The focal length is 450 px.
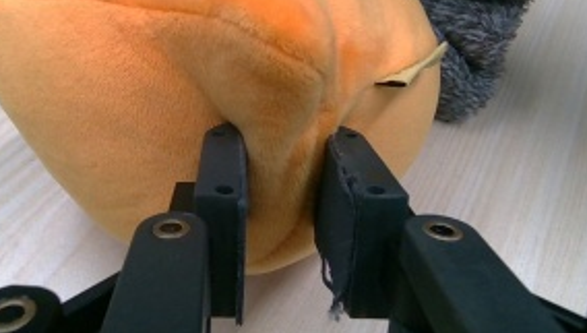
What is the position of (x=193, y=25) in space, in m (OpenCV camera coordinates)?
(-0.019, -0.027, 0.083)

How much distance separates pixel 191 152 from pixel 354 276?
4.4 cm

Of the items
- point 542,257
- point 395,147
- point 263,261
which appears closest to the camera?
point 263,261

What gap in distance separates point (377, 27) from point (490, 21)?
116 mm

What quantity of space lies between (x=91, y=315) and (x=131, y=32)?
55 millimetres

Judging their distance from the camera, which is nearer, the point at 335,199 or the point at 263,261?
the point at 335,199

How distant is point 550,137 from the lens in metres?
0.22

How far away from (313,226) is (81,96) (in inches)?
2.46

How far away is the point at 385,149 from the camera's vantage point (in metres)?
0.13

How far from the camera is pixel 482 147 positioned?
214mm

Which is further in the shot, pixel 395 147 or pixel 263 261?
pixel 395 147

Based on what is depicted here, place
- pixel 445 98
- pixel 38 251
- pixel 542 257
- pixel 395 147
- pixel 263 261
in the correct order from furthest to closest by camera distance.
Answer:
pixel 445 98 → pixel 542 257 → pixel 38 251 → pixel 395 147 → pixel 263 261

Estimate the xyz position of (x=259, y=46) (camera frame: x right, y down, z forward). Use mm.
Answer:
(-6, -22, 81)

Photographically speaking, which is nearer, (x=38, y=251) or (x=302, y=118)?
(x=302, y=118)

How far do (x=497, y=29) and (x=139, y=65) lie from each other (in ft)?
0.53

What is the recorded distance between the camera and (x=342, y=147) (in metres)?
0.09

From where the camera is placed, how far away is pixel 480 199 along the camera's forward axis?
0.20 meters

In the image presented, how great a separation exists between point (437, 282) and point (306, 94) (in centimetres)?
4.1

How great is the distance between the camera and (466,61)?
0.679 feet

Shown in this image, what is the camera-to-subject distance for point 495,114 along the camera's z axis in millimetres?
229

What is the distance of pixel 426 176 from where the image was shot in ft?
0.66

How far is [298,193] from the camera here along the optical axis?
9.9cm

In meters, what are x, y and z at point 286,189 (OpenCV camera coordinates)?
(-0.002, 0.005, 0.097)
